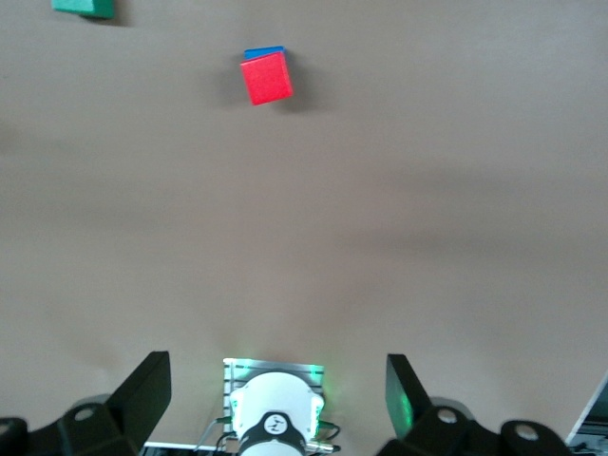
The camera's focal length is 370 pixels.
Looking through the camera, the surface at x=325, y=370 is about 715 millimeters away.
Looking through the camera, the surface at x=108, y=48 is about 491 millimeters away.
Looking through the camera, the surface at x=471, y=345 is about 694 millimeters away.
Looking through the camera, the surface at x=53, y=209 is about 581 millimeters away.
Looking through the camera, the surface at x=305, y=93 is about 516 millimeters away.
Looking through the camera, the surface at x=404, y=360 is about 140 millimeters away.
